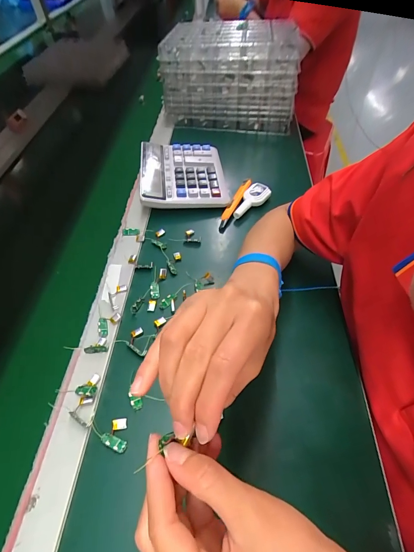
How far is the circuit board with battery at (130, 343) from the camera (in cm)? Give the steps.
Endpoints: (116, 339), (144, 356)
True size ≈ 4.1 cm
Apparent size = sqrt((144 - 116)^2 + (356 - 339)^2) = 33 px
Focal length ≈ 300 px
Distance from the camera = focal length * true size / apparent size = 300 * 4.1 / 33 = 37.3 cm
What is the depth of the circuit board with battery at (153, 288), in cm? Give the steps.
Endpoints: (156, 266), (151, 312)
True size ≈ 6.7 cm
Apparent size = sqrt((156 - 151)^2 + (312 - 266)^2) = 46 px
Distance from the camera = focal length * true size / apparent size = 300 * 6.7 / 46 = 43.7 cm
